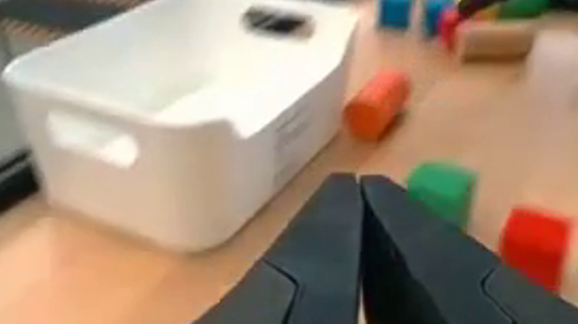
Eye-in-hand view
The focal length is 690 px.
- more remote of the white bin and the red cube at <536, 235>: white bin
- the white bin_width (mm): 198
